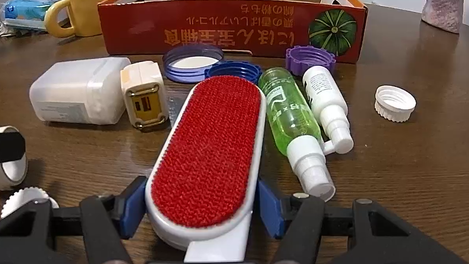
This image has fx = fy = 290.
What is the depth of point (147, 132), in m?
0.232
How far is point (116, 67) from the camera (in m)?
0.244
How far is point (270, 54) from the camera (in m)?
0.333
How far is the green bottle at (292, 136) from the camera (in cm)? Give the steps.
Physical span ≈ 3.1 cm
Endpoints: (275, 142), (319, 127)
Span in pixels = √((319 - 275)² + (142 - 127)²) = 46 px
Distance = focal length · physical span / span in pixels = 290 · 3.1 / 46 = 19.5 cm
